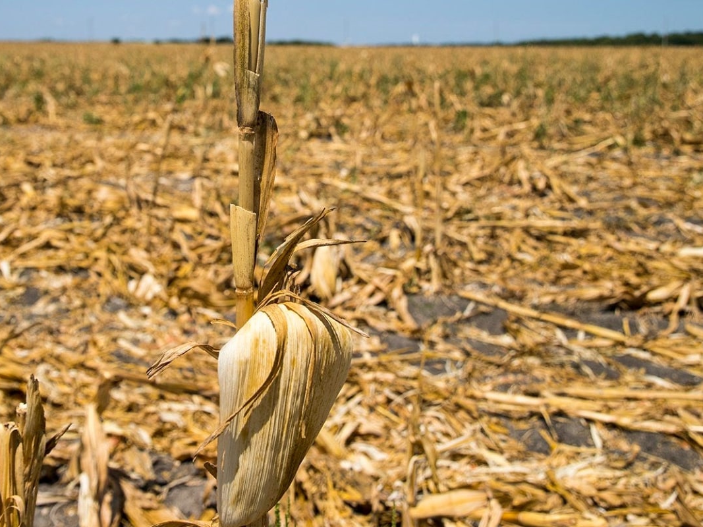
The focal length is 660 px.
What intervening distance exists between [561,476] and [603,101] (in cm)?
742

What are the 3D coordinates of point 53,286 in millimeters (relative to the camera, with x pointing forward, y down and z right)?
(2997, 112, -1424)

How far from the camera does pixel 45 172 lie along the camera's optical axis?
172 inches

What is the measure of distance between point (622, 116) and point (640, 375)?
568 cm

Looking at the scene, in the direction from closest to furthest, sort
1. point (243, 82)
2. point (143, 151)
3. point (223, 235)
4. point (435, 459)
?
point (243, 82) → point (435, 459) → point (223, 235) → point (143, 151)

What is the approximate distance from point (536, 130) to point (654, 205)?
88.4 inches

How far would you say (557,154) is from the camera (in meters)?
5.97

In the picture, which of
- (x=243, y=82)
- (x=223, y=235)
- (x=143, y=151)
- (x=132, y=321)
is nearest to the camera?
(x=243, y=82)

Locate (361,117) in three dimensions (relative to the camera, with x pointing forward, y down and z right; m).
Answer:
(7.65, -1.66, 0.09)

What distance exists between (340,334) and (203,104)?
7.09 m

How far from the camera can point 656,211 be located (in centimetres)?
430

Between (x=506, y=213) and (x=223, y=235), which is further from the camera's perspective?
(x=506, y=213)

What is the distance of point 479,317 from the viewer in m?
3.02

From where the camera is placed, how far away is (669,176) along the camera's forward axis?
16.7 ft

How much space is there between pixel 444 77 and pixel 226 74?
11.4 feet

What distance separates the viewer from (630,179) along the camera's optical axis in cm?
504

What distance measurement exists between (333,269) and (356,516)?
1.49m

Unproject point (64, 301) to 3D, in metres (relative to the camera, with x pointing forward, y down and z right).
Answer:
(2.89, 0.17, -1.32)

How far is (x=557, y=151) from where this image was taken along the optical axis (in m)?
6.12

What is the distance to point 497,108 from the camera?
854 centimetres

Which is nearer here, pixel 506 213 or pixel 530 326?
pixel 530 326

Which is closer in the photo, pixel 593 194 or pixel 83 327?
pixel 83 327

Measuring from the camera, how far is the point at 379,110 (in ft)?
26.7
